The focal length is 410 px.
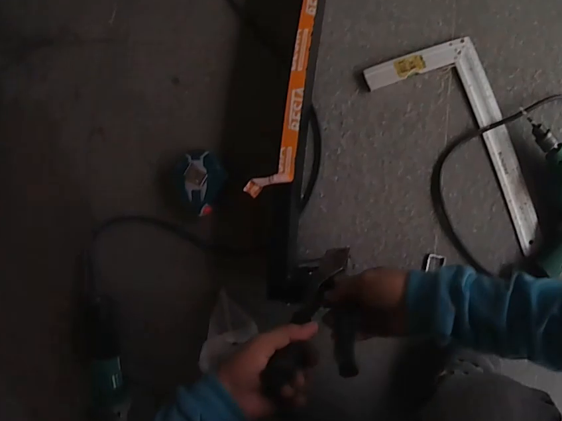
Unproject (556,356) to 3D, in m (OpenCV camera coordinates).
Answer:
(0.230, 0.134, 0.277)

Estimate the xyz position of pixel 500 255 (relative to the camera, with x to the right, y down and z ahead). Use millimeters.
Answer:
(326, 73, 545)

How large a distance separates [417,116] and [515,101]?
0.160 metres

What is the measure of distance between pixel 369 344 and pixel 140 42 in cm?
62.9

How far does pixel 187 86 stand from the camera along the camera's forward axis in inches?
24.73

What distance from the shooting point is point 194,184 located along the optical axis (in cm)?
59.2

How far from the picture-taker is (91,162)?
25.99 inches

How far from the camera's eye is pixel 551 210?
0.504m

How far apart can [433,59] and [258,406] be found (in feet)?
1.672

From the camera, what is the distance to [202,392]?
0.350 meters

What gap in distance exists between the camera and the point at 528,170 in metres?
0.522

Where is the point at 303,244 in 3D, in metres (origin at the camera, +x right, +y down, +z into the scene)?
(0.033, 0.049, 0.602)

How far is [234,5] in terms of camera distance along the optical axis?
1.979ft

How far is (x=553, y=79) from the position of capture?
51.0cm

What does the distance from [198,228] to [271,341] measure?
28.1cm

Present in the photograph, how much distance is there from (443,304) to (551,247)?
0.301 m

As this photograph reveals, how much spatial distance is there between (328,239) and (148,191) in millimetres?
298

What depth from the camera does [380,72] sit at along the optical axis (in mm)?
556
